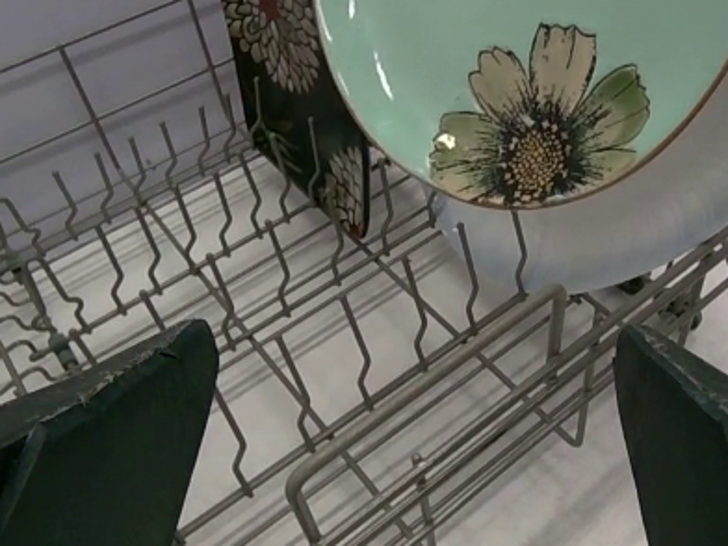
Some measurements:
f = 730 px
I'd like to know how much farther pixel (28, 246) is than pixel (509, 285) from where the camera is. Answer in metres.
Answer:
0.11m
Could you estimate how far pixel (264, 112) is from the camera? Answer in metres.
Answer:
0.61m
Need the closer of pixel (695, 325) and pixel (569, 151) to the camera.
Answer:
pixel (569, 151)
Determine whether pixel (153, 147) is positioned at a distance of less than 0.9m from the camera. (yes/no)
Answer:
yes
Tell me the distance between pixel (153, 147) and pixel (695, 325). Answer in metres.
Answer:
0.48m
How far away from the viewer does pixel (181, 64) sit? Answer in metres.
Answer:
0.64m
